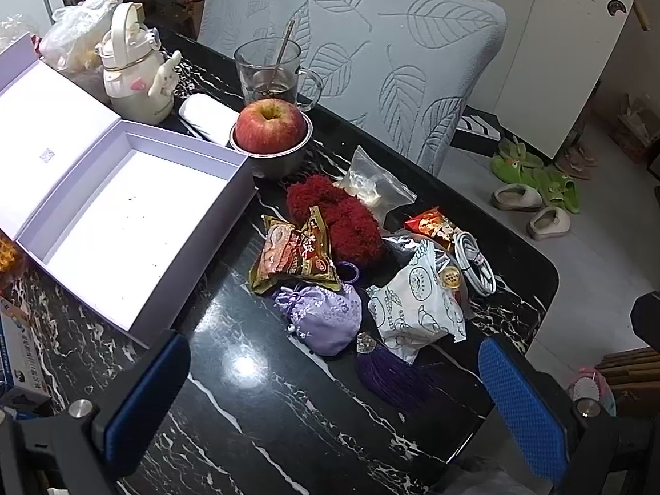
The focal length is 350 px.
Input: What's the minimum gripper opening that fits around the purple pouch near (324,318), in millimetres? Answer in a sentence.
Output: A grasp on the purple pouch near (324,318) requires a jaw opening of about 60mm.
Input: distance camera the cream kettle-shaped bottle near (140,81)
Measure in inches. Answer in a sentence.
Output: Seen from the camera, the cream kettle-shaped bottle near (140,81) lies at a depth of 15.3in.
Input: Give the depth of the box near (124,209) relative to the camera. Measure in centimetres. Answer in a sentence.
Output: The box near (124,209) has a depth from the camera of 37.9cm.
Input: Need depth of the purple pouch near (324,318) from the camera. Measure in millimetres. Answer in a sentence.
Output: The depth of the purple pouch near (324,318) is 284mm.
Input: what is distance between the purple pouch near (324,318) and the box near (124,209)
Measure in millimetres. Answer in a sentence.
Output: The purple pouch near (324,318) and the box near (124,209) are 283mm apart.
